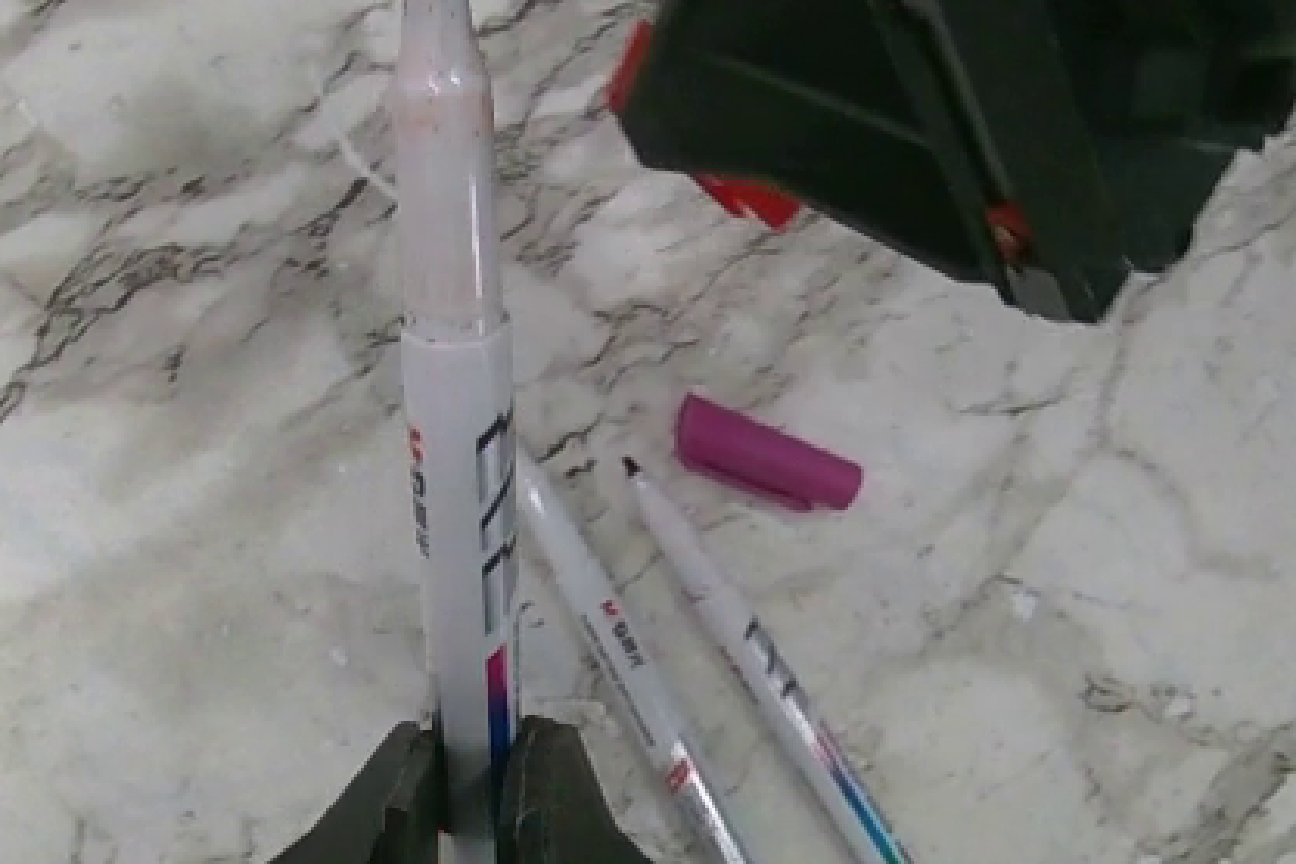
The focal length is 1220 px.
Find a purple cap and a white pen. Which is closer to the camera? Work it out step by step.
Purple cap: at (728, 445), depth ≈ 25.3 cm
White pen: at (452, 334), depth ≈ 10.6 cm
Depths: 10.6 < 25.3
Closer: white pen
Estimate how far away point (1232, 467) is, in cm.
28.4
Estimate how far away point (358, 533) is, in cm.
24.8
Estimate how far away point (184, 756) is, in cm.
24.1
